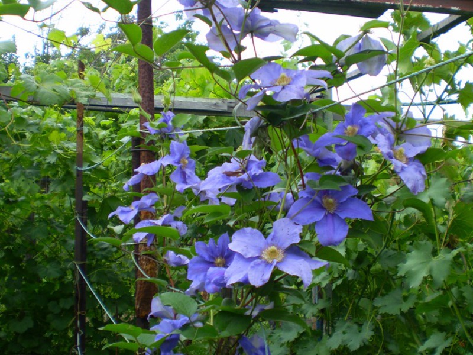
**Question:** how far away is the purple clematis flower at <269, 255> from the green leaf at <426, 264>
I need it in m. Number only.
**Answer:** 0.349

**Question:** What is the depth value of the large green leaf at <179, 303>? I need it in m. Number only.
**Answer:** 1.117

**Question:** What's the range from the camera to the green leaf at <426, 264>? I need it in m. Number only.
**Answer:** 1.327

**Question:** Please compare point <252, 22> and point <421, 4> and say which is nearer to the camera.
**Answer:** point <252, 22>

**Question:** how far away is the purple clematis flower at <269, 255> from the camera in this shot
I need it in m. Number only.
**Answer:** 1.105

**Question:** If I drew a straight line from the large green leaf at <179, 303> to point <225, 42>, how long would it be? I need it in m. Number only.
**Answer:** 0.373

**Question:** Could you estimate how far point <225, 42> is from the camera? I need it in m. Number only.
**Answer:** 1.150

